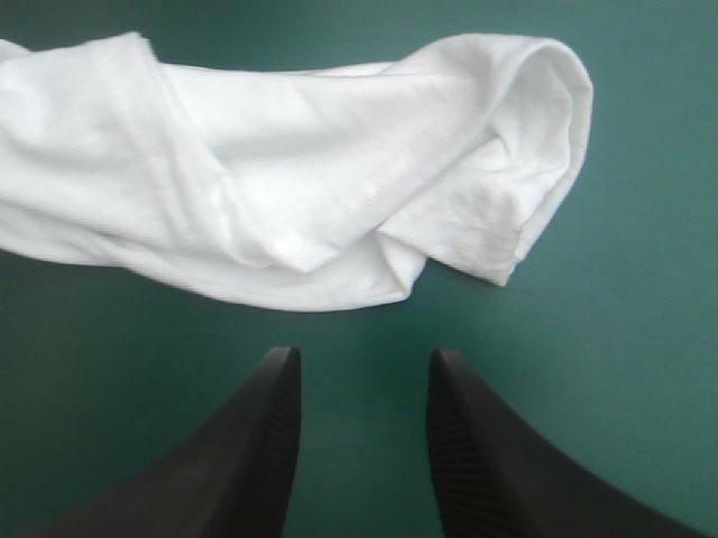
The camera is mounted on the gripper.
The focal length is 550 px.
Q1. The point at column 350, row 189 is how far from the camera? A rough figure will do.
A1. Roughly 19 centimetres from the viewpoint.

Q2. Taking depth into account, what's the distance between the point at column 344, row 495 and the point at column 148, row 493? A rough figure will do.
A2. Straight line: 15 centimetres.

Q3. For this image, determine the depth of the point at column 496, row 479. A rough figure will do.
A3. Approximately 7 centimetres.

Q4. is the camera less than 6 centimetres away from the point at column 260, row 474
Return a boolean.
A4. false

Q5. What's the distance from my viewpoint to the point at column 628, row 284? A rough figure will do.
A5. Somewhere near 20 centimetres.

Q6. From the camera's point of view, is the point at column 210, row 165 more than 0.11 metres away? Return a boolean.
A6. true

